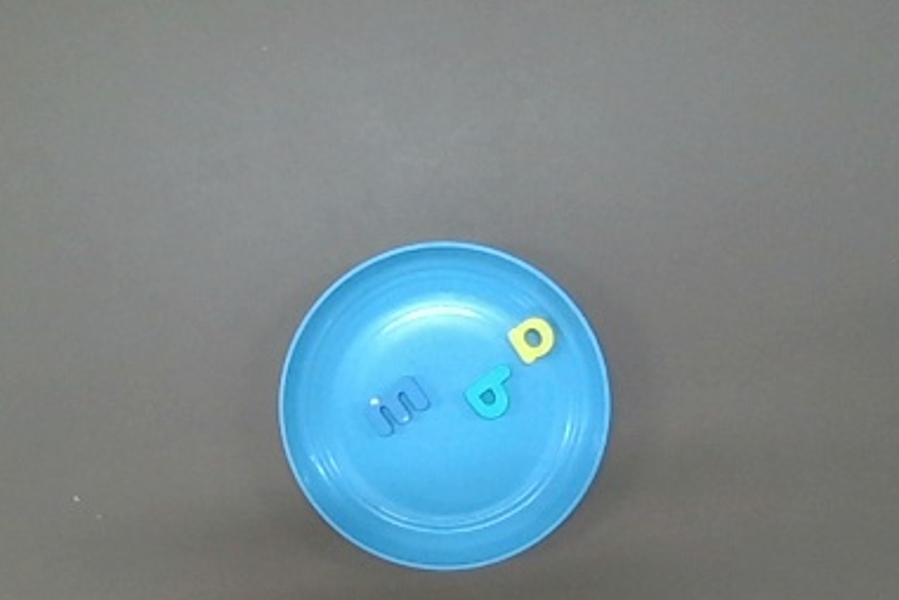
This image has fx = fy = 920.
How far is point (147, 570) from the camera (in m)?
0.585
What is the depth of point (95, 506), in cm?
58.1
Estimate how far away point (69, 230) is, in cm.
56.3
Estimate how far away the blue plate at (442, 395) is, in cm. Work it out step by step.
True span ≈ 19.6 cm
Edge pixels: (281, 407), (609, 407)
Apparent span = 609 − 281 = 328 px
Depth = focal length × true span ÷ apparent span = 920 × 19.6 ÷ 328 = 55.0 cm
